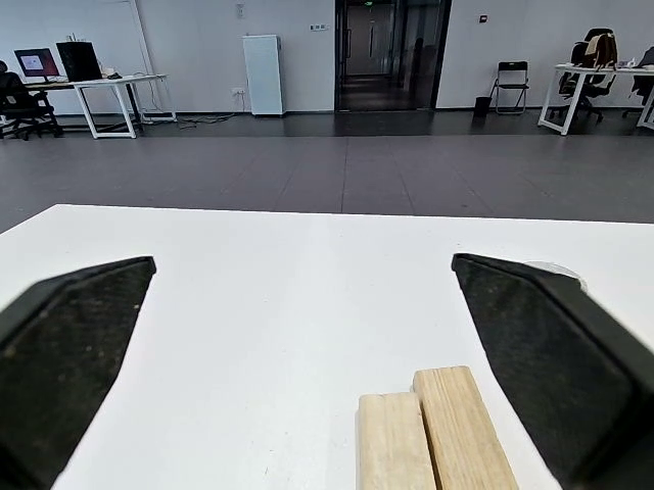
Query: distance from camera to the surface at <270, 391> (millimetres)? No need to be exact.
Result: 223 millimeters
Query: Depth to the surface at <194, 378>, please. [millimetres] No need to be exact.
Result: 235 millimeters
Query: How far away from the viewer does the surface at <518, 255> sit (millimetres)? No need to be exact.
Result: 368 millimeters
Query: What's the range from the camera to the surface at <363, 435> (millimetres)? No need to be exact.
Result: 179 millimeters
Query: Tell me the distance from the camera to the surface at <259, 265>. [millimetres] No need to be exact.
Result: 368 millimeters
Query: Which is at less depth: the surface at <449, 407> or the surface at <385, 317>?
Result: The surface at <449, 407>
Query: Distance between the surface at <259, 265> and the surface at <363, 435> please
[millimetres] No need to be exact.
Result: 233 millimeters
